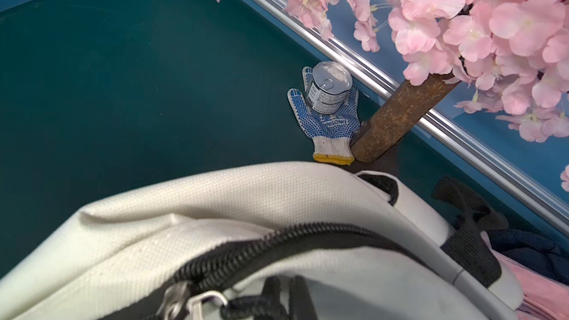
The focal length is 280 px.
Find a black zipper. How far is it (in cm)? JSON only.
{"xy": [218, 269], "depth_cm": 9.4}
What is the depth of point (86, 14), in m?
0.570
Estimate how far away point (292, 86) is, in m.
0.597
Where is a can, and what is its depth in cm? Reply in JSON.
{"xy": [330, 85], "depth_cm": 53.9}
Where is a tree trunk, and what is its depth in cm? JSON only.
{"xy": [408, 104], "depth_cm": 39.0}
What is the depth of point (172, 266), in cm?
9.9
